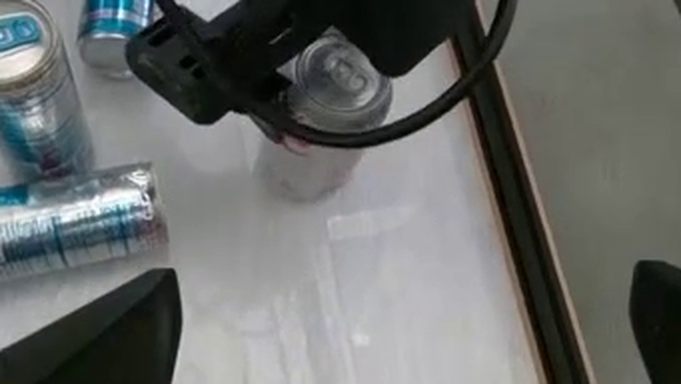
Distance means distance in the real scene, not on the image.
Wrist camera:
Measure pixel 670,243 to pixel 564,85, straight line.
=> approx. 0.42 m
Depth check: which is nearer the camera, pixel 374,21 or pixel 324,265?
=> pixel 374,21
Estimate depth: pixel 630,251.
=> approx. 1.38 m
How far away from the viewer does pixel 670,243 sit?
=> approx. 1.41 m
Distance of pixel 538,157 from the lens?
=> approx. 1.41 m
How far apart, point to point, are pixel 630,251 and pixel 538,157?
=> approx. 0.28 m
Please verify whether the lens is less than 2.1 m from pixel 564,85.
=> yes
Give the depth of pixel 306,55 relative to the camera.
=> approx. 0.34 m
